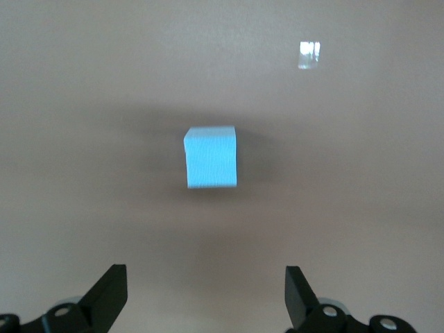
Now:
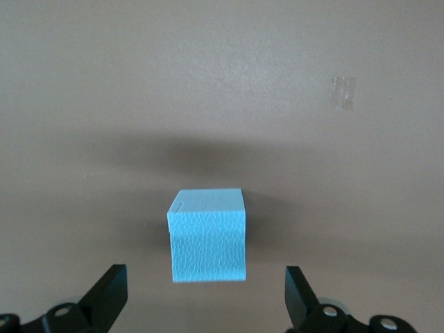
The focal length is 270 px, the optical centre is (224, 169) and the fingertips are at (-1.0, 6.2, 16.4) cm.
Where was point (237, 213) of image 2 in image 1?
[230, 138]
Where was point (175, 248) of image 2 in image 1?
[189, 161]
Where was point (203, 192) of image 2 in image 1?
[207, 129]
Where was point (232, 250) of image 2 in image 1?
[227, 164]
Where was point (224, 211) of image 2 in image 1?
[222, 137]
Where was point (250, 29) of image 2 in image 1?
[240, 6]
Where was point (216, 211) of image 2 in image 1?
[216, 136]
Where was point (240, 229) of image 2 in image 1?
[232, 149]
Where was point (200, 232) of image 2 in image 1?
[206, 151]
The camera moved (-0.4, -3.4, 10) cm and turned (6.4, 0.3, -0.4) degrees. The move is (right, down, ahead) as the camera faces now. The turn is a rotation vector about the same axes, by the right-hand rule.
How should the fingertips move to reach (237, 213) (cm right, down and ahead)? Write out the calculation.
In image 1: (230, 138)
Lens distortion: small
Without the rotation = (230, 138) rotated by (-6.4, -0.3, 0.4) degrees = (229, 168)
Disparity in y = 168 - 213 = -45 px
Pixels from centre = 168 - 169 = -1 px
Depth = (focal length · move down - pixels from centre · move ahead) / disparity = (270 · (-3.4) - (-1) · 10) / (-45) = (-918 - (-10)) / (-45) = -908 / (-45) = 20.2 cm
Right of the camera = (x - centre x) · depth / focal length = (237 - 224) · 20.2 / 270 = 1.0 cm
Down from the camera = (y - centre y) · depth / focal length = (213 - 169) · 20.2 / 270 = 3.3 cm
Offset = (right, down, depth) - fingertips = (1.0, 3.3, 20.2) - (-1.0, 6.2, 16.4) = (2.0, -2.9, 3.8) cm
If I closed now, would that point be between the fingertips? no
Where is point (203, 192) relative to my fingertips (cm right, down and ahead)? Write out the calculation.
In image 1: (207, 129)
Lens distortion: small
Without the rotation = (207, 129) rotated by (-6.4, -0.3, 0.4) degrees = (206, 159)
Disparity in y = 159 - 192 = -33 px
Pixels from centre = 159 - 169 = -10 px
Depth = (focal length · move down - pixels from centre · move ahead) / disparity = (270 · (-3.4) - (-10) · 10) / (-33) = (-918 - (-100)) / (-33) = -818 / (-33) = 24.8 cm
Right of the camera = (x - centre x) · depth / focal length = (203 - 224) · 24.8 / 270 = -1.9 cm
Down from the camera = (y - centre y) · depth / focal length = (192 - 169) · 24.8 / 270 = 2.1 cm
Offset = (right, down, depth) - fingertips = (-1.9, 2.1, 24.8) - (-1.0, 6.2, 16.4) = (-0.9, -4.1, 8.4) cm
If I closed now, would that point be between the fingertips? no
